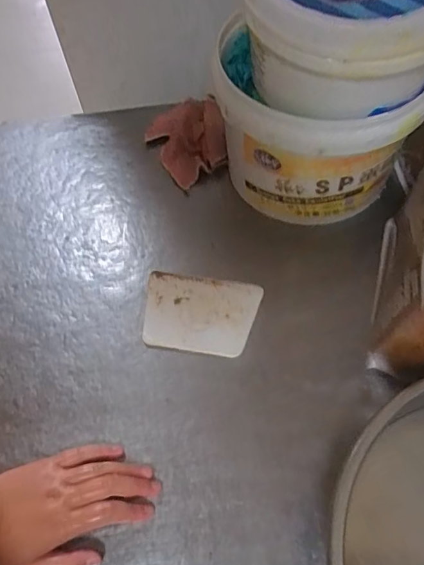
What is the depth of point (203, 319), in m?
0.519
